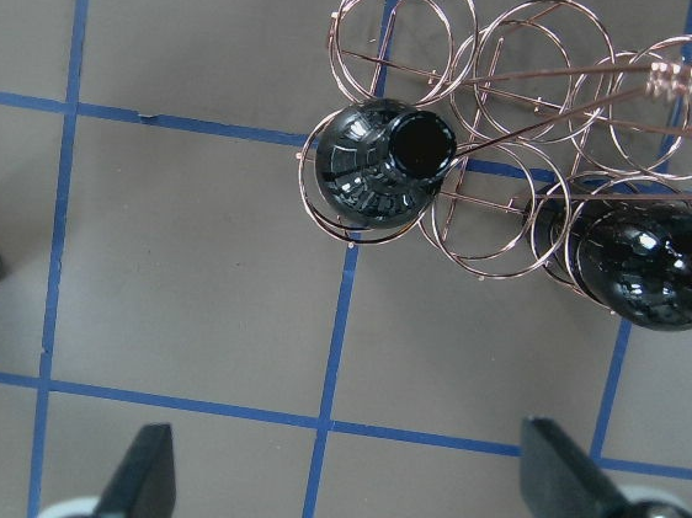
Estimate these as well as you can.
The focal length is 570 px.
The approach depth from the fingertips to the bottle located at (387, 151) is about 59 mm.
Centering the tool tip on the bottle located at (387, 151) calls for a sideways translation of 20 mm to the right.
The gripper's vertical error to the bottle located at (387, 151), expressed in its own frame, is 80 mm up.
